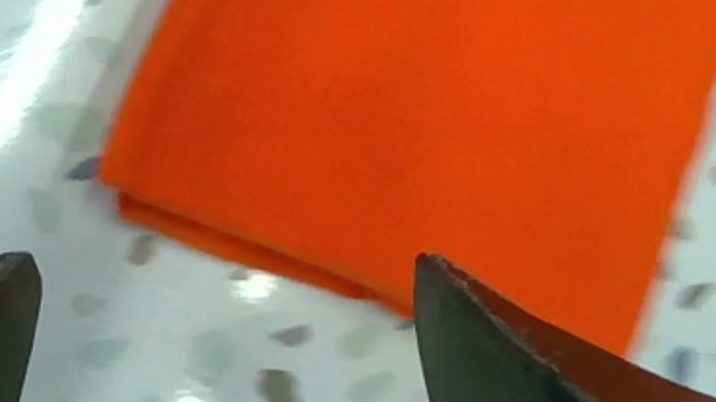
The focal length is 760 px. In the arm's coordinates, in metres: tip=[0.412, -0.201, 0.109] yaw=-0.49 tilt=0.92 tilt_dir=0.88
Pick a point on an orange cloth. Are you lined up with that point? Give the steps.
Orange cloth: at (449, 30)
Where the gripper would land if it went straight down: (155, 233)
Gap right in the picture ≈ 0.101 m
Gap up in the picture ≈ 0.071 m
Picture right, in the arm's axes = (cos(yaw), sin(yaw)) = (cos(-0.49), sin(-0.49)) = (0.882, -0.471)
Picture up, in the arm's axes = (-sin(yaw), cos(yaw)) = (0.471, 0.882)
Move = gap right × picture right + gap up × picture up = 0.101 × (0.882, -0.471) + 0.071 × (0.471, 0.882) = (0.123, 0.015) m
Goal = tip + move = (0.412, -0.201) + (0.123, 0.015) = (0.535, -0.186) m
Length of the move = √(0.123² + 0.015²) = 0.124 m
Lined up (within 0.02 m)? 0.124 ≥ 0.02, so no
